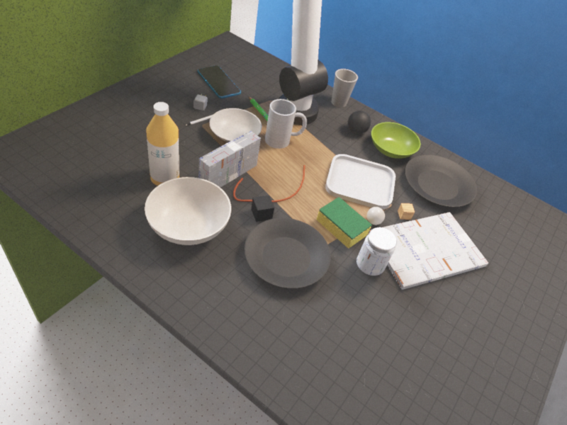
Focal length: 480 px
<question>What's the distance to pixel 373,185 from the camera position?</question>
<answer>Around 4.1 feet</answer>
<question>What is the direct line distance between pixel 335,188 and the cup at 343,87?</question>
<answer>Around 1.2 feet</answer>
<question>What depth would a depth sensor at the camera report for the sponge at 344,222?</question>
<answer>Around 3.6 feet</answer>
<question>From the mug at 282,123, how far is the sponge at 344,222?</question>
<answer>Around 1.0 feet</answer>
<question>Of the mug at 282,123 and pixel 151,209, which sits deeper in the scene?</question>
<answer>The mug at 282,123</answer>
<question>I'd like to know which is nearer the camera: pixel 171,183 or pixel 85,98.</question>
<answer>Pixel 171,183</answer>
<question>Is it the case that pixel 249,142 lies farther from the camera than pixel 48,362?</question>
<answer>Nope</answer>
<question>Checking: how far is the cup at 343,87 from my camera right now?</question>
<answer>Around 4.6 feet</answer>
